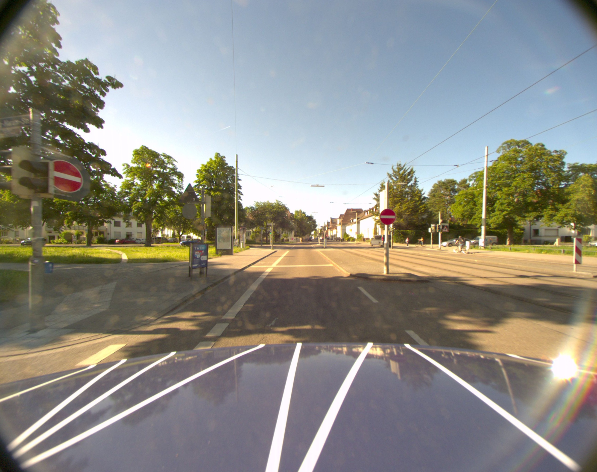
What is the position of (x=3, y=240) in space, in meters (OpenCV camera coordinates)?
(-72.03, 0.45, 50.98)

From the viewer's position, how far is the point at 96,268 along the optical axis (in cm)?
1011

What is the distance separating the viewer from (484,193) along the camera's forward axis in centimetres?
2377

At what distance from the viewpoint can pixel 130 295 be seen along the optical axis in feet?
19.5

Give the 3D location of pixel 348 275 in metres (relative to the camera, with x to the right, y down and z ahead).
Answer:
(1.96, 1.49, 8.46)

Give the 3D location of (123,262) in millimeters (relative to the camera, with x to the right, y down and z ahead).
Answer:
(-10900, 1500, 12989)

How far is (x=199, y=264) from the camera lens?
7.53 metres

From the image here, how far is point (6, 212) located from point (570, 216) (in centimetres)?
7148

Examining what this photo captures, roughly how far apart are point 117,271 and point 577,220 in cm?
3800

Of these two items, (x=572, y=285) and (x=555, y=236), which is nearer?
(x=572, y=285)

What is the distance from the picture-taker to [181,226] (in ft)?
154

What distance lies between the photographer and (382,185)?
47.0m

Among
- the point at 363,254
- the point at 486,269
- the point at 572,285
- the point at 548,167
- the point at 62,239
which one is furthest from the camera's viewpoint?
the point at 62,239

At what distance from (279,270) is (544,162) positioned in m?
32.3

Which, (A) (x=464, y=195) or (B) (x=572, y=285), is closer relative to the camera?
(B) (x=572, y=285)

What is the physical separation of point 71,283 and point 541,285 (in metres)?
15.5

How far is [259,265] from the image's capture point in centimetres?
1226

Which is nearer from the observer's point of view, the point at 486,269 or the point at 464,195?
the point at 486,269

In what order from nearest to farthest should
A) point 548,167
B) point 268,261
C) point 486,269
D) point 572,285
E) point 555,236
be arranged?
point 572,285 → point 486,269 → point 268,261 → point 548,167 → point 555,236

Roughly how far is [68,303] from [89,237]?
6418 centimetres

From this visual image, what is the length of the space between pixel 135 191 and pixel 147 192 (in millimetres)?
2955

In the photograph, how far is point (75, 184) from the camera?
4219 millimetres

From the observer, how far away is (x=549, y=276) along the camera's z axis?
8411 millimetres
